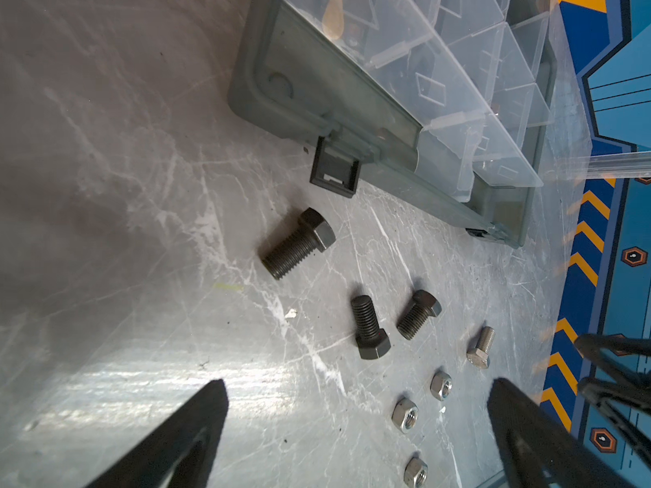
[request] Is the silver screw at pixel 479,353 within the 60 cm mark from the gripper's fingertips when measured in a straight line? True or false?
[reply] True
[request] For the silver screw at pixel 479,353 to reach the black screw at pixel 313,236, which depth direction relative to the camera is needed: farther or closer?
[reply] Closer
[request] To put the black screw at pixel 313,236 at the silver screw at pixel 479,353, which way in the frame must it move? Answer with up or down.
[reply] Down
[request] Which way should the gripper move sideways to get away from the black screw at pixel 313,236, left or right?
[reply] Right
